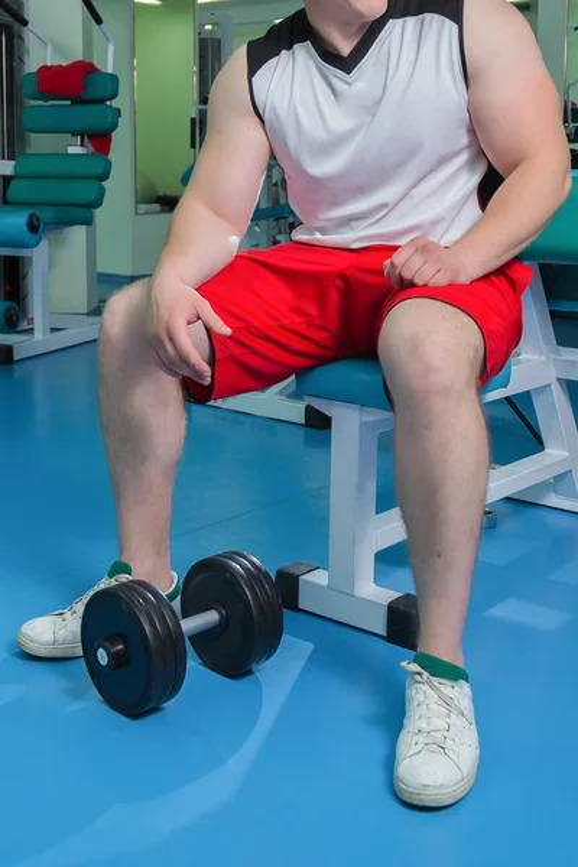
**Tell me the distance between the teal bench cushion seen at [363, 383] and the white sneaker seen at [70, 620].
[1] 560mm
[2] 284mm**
1

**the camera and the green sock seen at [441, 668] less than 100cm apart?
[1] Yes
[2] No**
2

